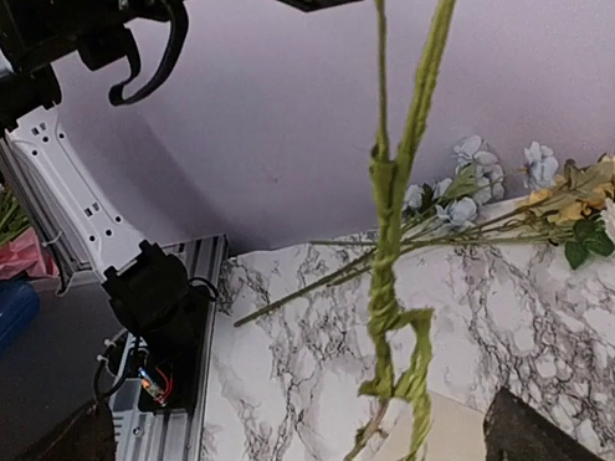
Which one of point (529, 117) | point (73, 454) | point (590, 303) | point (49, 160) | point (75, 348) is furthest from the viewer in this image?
point (529, 117)

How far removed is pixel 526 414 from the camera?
8.0 centimetres

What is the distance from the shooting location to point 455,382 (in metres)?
0.401

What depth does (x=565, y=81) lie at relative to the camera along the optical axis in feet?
1.852

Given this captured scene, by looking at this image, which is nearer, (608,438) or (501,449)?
(501,449)

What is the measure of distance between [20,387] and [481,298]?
0.627 metres

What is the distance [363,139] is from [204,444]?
449 mm

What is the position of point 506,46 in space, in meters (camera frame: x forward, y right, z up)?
(0.532, 0.288, 0.260)

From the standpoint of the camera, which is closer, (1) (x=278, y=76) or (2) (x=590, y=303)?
(2) (x=590, y=303)

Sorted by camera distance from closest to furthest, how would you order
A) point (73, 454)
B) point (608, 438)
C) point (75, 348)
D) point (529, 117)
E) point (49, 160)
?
point (73, 454) < point (608, 438) < point (49, 160) < point (75, 348) < point (529, 117)

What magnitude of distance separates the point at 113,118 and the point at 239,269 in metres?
0.287

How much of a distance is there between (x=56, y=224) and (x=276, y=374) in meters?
0.446

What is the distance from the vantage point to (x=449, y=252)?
0.552 m

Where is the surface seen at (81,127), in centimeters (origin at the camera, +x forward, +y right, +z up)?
(56.5, -33.7, 15.1)

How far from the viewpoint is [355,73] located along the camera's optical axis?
550 mm

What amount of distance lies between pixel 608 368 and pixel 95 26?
511 millimetres

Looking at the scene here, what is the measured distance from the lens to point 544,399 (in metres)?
0.357

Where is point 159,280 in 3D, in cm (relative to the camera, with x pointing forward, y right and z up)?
(42.7, -15.3, -5.3)

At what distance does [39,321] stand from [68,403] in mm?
206

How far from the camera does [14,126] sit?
359 millimetres

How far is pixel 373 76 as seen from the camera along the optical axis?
0.552 m

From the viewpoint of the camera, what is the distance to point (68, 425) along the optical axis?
0.075 m

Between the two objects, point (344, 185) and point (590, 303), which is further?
point (344, 185)
